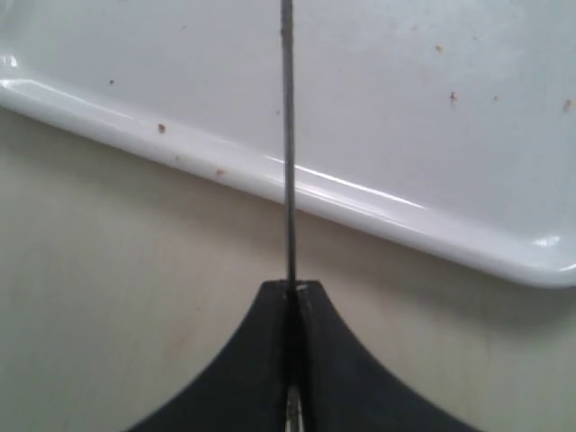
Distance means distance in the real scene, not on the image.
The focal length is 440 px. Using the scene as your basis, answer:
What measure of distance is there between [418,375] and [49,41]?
19.3cm

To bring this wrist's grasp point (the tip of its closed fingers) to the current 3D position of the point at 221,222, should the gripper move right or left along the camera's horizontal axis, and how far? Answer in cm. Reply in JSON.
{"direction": "left", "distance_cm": 2.6}

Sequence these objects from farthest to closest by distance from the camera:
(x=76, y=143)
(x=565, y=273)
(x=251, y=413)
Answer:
1. (x=76, y=143)
2. (x=565, y=273)
3. (x=251, y=413)

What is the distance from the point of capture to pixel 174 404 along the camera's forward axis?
0.065 m

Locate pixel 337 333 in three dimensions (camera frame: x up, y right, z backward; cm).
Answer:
(-2.7, 1.0, -8.8)

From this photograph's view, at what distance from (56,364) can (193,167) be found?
0.085 meters

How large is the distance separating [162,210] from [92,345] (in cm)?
5.4

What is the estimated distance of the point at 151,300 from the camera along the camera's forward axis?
163 millimetres

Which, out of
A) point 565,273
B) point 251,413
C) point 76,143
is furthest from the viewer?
point 76,143

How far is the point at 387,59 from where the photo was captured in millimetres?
180

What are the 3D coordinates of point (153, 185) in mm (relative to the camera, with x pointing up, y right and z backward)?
(4, -51, -172)

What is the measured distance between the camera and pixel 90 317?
0.162 metres

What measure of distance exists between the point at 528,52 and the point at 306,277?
0.127 meters

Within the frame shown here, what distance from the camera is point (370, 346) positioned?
0.158m

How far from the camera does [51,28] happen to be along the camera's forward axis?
0.608 feet

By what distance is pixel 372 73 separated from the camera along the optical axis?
0.178 meters

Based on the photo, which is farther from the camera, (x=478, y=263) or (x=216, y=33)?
(x=216, y=33)

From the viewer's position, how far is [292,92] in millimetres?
177

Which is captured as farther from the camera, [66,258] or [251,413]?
[66,258]

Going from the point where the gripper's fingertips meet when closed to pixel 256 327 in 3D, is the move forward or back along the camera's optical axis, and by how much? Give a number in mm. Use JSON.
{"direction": "back", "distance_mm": 29}

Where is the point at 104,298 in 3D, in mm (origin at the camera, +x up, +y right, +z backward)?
(-38, -66, -163)

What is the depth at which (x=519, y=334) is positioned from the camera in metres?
0.159

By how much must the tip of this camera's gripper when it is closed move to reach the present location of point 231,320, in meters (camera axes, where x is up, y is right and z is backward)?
(-0.013, -0.021, -0.041)

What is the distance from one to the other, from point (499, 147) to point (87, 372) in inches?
6.81

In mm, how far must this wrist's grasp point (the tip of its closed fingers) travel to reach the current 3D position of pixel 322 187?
60

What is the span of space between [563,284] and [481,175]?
0.153ft
